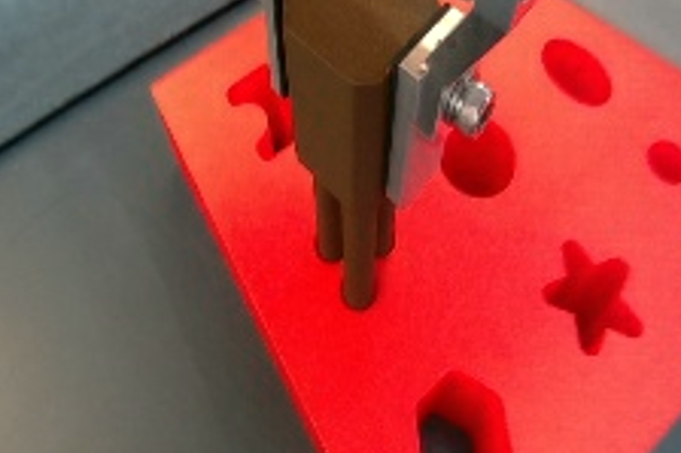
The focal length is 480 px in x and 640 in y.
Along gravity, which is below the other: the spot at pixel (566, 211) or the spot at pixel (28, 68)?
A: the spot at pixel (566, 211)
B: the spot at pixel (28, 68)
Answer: B
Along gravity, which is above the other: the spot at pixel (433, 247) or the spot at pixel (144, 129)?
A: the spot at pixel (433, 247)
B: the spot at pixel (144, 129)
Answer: A
